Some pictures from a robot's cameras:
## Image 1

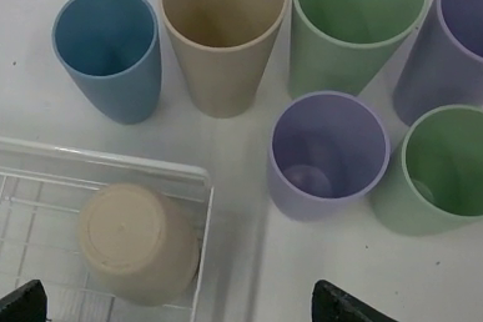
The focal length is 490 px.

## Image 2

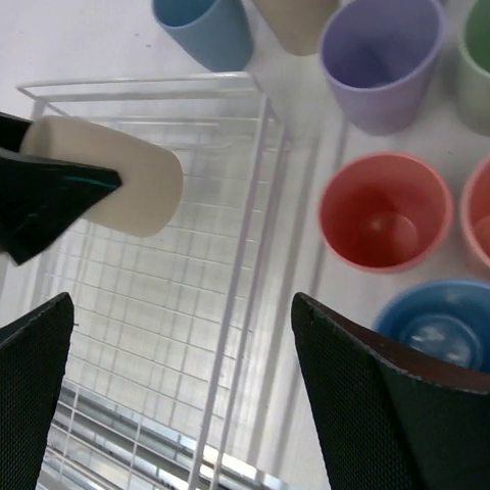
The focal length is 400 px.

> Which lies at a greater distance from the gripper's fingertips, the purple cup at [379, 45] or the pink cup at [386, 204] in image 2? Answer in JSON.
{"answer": "purple cup"}
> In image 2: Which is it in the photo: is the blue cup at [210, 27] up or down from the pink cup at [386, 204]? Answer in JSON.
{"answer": "up"}
